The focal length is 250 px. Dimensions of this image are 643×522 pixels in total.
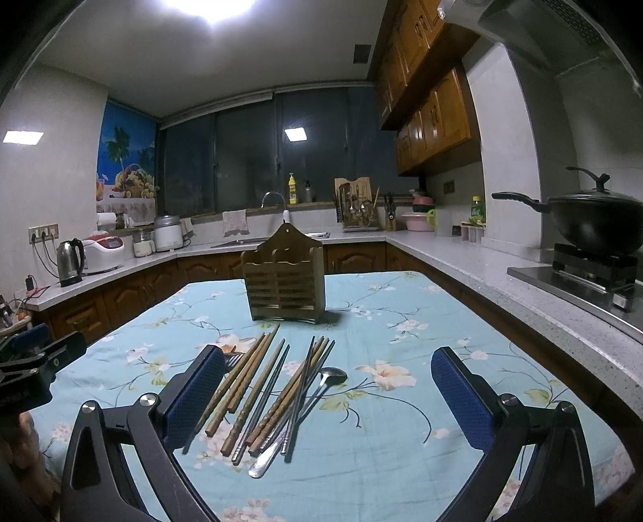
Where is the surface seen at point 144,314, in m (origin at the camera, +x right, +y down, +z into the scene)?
(-0.474, 0.101, 0.513)

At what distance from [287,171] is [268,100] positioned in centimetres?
80.8

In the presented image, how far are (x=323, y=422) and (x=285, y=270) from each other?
0.282m

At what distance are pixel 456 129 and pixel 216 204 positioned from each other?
2072 millimetres

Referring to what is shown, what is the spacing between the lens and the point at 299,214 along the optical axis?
1.963m

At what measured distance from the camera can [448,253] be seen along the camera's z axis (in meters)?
0.770

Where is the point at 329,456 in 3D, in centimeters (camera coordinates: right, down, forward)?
(0.3, 15.4, 17.0)

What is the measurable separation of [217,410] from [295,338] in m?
0.189

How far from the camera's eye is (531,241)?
22.53 inches

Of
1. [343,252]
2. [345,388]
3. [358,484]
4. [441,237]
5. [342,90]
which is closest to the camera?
[358,484]

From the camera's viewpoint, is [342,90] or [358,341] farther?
[342,90]

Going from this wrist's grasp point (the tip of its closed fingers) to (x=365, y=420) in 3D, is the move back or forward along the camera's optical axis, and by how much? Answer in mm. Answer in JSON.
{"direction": "forward", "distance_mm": 81}

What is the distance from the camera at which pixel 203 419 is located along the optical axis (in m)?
0.207

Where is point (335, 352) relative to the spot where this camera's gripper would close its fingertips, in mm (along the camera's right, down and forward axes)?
(13, 74, 216)

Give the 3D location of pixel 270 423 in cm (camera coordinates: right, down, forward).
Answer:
(-5.5, 14.5, 20.7)

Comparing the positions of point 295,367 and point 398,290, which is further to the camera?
point 398,290

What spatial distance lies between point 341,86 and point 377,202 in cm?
125.4

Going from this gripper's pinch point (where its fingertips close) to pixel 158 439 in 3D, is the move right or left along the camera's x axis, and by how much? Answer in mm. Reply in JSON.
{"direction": "left", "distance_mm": 47}

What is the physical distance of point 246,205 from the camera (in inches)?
83.46

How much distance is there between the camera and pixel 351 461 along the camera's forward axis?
0.163m

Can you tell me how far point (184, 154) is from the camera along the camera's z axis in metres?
2.036

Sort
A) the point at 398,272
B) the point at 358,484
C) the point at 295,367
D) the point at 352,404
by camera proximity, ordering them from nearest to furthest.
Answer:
the point at 358,484
the point at 352,404
the point at 295,367
the point at 398,272

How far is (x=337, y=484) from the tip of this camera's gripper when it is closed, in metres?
0.125

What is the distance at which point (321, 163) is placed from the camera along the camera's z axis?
202.9 cm

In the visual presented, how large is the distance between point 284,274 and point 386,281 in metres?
0.333

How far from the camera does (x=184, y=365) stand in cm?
31.0

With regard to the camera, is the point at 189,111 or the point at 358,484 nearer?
the point at 358,484
